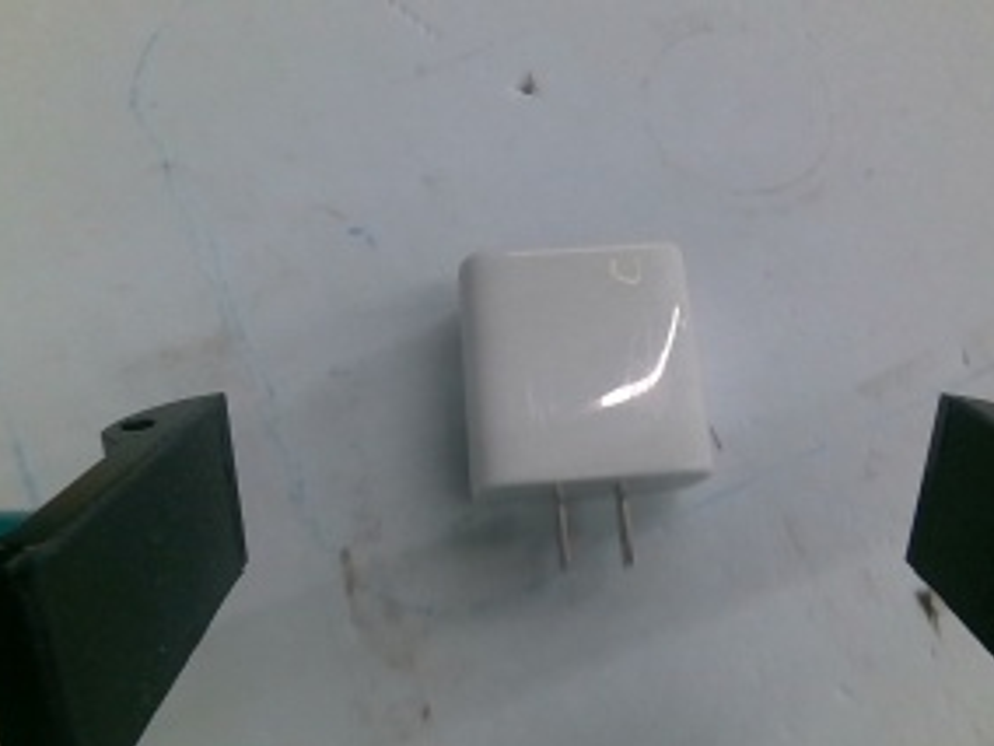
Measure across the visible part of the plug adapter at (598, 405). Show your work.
True span ≈ 4.5 cm
Edges: (468, 413), (702, 399)
Apparent span = √((702 - 468)² + (413 - 399)²) = 234 px
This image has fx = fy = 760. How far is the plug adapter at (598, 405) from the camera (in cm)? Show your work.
Distance = focal length · true span / apparent span = 760 · 4.5 / 234 = 14.6 cm
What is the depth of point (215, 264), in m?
0.18
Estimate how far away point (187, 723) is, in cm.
15.2
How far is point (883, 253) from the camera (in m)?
0.18
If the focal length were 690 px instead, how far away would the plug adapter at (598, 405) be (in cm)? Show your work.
Distance = focal length · true span / apparent span = 690 · 4.5 / 234 = 13.3 cm
